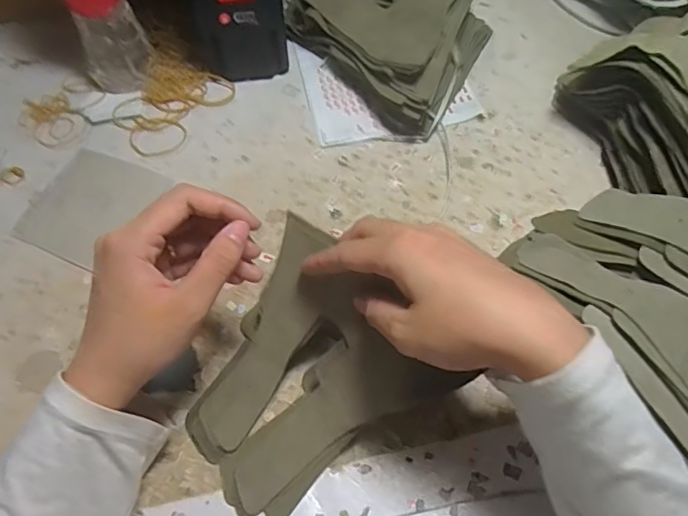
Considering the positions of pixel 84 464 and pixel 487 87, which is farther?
pixel 487 87

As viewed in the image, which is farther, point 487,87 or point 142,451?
point 487,87

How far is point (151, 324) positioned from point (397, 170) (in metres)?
0.255

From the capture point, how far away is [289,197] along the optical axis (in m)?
0.445

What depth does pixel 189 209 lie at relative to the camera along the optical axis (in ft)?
0.959

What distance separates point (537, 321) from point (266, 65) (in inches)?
14.51

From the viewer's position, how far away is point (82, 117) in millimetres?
504

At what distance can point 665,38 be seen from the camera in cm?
37.0

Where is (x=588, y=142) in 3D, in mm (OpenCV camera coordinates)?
(206, -97, 463)

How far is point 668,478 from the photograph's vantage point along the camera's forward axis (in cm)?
22.3

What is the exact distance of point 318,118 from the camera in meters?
0.490

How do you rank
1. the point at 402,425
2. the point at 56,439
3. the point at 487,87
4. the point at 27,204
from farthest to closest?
the point at 487,87, the point at 27,204, the point at 402,425, the point at 56,439

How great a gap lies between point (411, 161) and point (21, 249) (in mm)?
317

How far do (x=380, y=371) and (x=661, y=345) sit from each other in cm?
15.5

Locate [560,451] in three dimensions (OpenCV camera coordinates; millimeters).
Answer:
(95, 85, 242)

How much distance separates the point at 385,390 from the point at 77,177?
12.57 inches

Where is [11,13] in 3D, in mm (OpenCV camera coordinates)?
(-326, -240, 554)

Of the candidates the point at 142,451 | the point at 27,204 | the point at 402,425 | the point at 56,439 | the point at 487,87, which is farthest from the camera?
the point at 487,87

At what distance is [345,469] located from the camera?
1.113 feet

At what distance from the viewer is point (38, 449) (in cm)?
26.9

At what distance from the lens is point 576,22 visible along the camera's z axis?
54.5 centimetres

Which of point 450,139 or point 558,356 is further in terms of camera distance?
point 450,139

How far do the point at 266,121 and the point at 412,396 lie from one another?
0.298 metres
